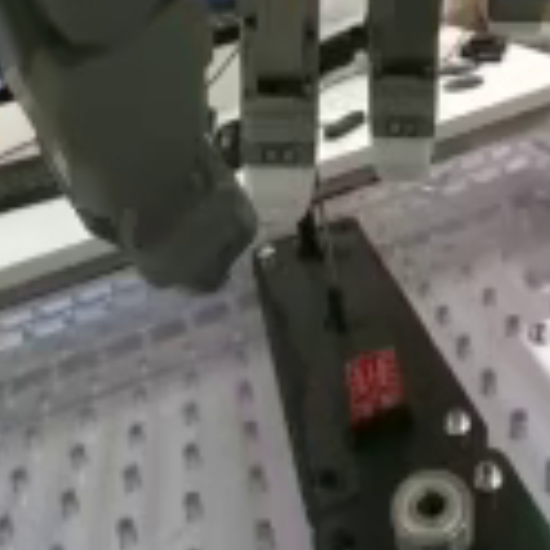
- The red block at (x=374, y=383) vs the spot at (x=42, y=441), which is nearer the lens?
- The red block at (x=374, y=383) is closer to the camera.
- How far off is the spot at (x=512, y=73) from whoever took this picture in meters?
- Estimated at 0.820 m.
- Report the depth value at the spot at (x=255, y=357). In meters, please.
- About 0.309 m from the camera.
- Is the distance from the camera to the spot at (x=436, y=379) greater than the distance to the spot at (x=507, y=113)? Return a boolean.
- false
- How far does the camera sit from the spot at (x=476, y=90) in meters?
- It's roughly 0.795 m from the lens.
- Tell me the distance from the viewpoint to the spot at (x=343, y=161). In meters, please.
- About 0.719 m from the camera.
